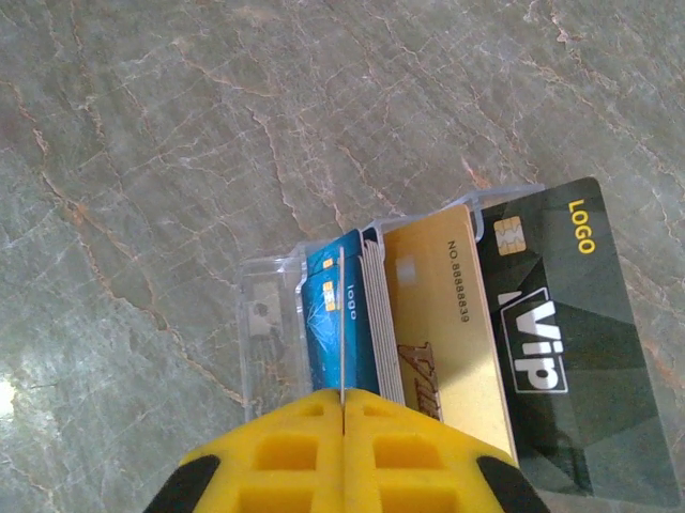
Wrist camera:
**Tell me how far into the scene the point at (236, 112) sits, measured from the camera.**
approximately 22.1 centimetres

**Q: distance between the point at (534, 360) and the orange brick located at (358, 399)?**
No orange brick in view, so I can't say.

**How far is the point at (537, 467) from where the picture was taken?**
approximately 11.9 centimetres

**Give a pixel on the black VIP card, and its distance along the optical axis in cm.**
(562, 358), 11.7 centimetres

